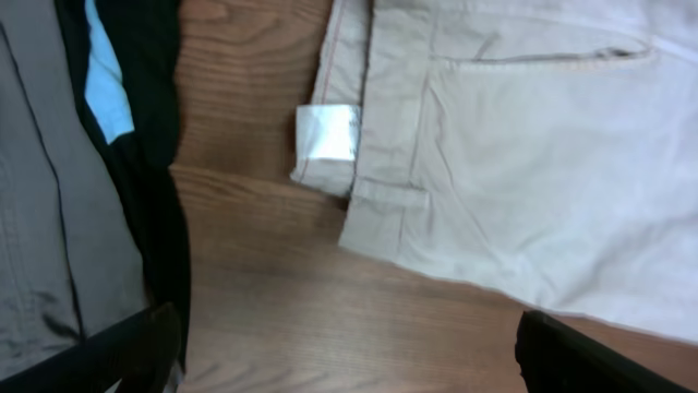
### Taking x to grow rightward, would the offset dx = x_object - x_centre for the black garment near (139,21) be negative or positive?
negative

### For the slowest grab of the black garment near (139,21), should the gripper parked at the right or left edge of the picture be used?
right

